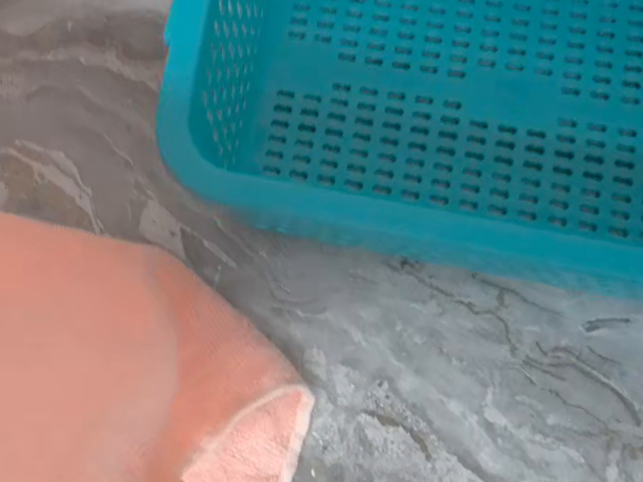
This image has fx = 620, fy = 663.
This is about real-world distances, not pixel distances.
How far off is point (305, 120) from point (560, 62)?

14.3 cm

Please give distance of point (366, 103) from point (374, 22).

4.8 cm

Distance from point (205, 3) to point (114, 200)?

12.1 cm

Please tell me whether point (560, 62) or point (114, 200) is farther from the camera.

point (560, 62)

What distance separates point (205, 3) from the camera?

27.5 cm

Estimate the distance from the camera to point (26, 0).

38.0 cm

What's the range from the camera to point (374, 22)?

41.1 cm

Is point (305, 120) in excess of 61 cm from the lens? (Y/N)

N

